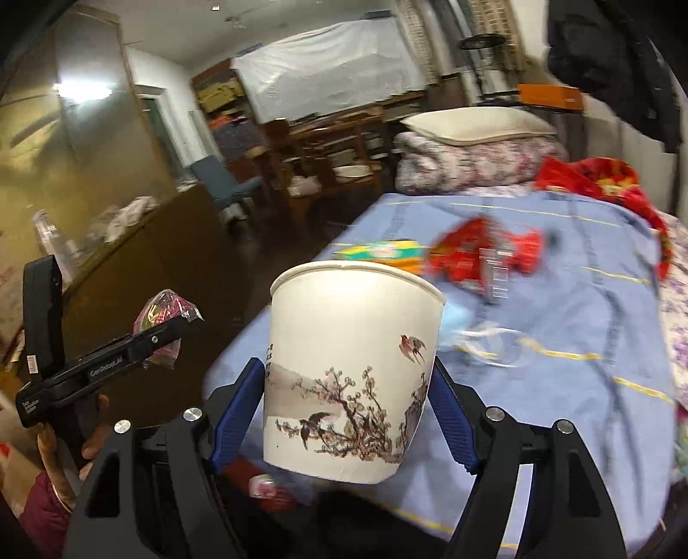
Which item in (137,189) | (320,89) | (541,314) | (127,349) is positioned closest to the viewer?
(127,349)

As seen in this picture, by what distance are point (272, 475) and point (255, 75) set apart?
3.360 meters

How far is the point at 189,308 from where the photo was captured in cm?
21.4

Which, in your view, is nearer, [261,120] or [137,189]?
[137,189]

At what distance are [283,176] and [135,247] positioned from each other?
729 mm

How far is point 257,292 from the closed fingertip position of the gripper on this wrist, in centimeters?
139.4

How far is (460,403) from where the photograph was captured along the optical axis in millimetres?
79

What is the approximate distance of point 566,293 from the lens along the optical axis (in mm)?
200

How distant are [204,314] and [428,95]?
314.9 centimetres

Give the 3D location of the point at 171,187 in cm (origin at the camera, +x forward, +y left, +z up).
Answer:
(107.0, 89.7, 54.5)

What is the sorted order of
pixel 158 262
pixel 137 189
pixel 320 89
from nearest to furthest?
pixel 158 262
pixel 137 189
pixel 320 89

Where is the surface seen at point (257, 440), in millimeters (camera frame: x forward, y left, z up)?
(213, 83, -139)

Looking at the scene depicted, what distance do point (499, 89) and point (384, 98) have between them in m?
1.558

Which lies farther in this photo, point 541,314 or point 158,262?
point 158,262

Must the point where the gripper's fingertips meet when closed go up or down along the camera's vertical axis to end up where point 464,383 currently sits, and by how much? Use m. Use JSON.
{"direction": "down", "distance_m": 0.035}

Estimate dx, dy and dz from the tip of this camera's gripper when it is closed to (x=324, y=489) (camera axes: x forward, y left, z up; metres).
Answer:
(0.034, 0.017, -0.114)

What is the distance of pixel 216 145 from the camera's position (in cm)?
259.4

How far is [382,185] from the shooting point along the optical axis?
43.51 inches

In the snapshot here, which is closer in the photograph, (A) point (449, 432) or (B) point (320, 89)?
(A) point (449, 432)

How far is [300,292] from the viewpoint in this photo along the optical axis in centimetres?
10.3

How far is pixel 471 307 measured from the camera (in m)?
0.245

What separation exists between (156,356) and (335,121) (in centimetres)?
162.5

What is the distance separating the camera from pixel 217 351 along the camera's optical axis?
0.896 metres

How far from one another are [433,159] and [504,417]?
1.048m

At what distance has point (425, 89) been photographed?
7.662 feet

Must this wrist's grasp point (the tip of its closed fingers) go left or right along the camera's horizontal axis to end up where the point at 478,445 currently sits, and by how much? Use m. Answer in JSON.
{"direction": "right", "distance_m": 0.038}

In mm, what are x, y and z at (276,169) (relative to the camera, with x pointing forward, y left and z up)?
(1076, 311, 557)
